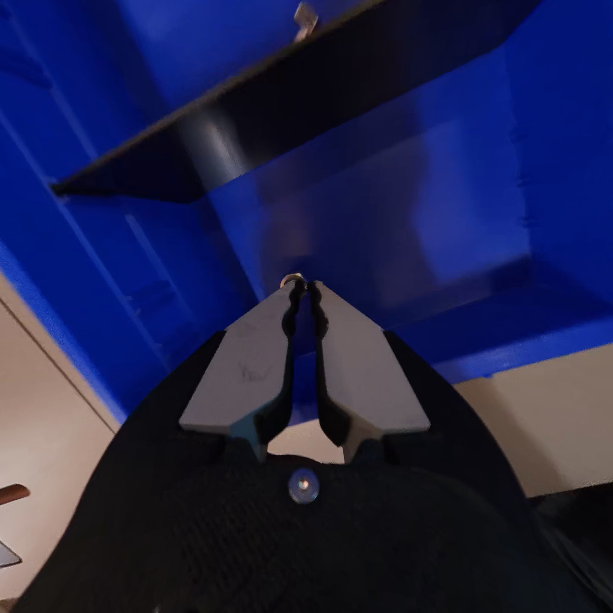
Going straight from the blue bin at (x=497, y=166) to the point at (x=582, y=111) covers 3.9 centimetres.
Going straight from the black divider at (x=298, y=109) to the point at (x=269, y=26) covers 6.7 centimetres.
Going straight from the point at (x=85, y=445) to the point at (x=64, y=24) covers 31.1 centimetres.
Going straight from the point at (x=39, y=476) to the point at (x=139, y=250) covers 32.8 centimetres.
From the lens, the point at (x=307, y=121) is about 11.8 centimetres away.
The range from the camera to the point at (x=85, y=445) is 24.9 centimetres.
